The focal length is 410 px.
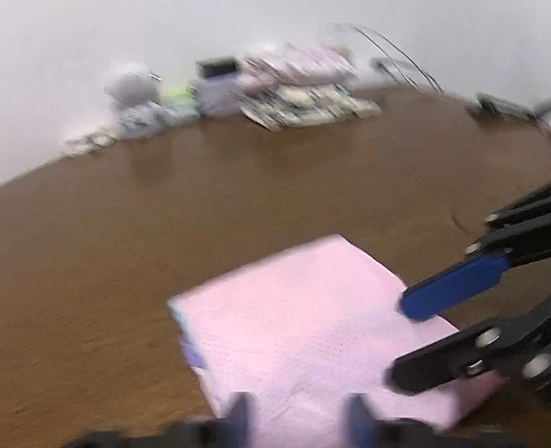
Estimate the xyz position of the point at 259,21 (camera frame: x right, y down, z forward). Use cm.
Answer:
(-3.6, -39.9, 72.4)

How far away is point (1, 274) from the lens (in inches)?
13.76

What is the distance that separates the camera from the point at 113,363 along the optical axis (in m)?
0.230

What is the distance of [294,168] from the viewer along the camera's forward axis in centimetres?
44.7

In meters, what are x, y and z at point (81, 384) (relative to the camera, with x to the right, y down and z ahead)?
(-0.122, 0.093, 0.217)

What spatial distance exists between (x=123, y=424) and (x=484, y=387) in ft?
0.629

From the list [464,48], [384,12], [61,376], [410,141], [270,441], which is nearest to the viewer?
[270,441]

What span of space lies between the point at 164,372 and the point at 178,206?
0.213 meters

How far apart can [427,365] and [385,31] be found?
2.744ft

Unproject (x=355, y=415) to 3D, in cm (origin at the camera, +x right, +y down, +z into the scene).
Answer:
(2.5, 6.0, 11.6)

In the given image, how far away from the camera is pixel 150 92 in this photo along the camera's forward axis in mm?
666

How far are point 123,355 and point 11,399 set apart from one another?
0.090 metres

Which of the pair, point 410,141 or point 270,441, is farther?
point 410,141

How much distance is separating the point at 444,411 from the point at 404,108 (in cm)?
57.9

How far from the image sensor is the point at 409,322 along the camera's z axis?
0.200 m

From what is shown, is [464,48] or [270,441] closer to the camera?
[270,441]

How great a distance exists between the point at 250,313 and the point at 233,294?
0.019 m

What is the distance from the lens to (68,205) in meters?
0.465

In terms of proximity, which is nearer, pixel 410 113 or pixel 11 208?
pixel 11 208

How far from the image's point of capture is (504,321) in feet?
0.452

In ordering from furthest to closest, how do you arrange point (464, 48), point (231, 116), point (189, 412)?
point (464, 48) > point (231, 116) > point (189, 412)

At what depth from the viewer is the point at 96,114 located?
2.259 feet

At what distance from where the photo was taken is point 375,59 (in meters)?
0.823
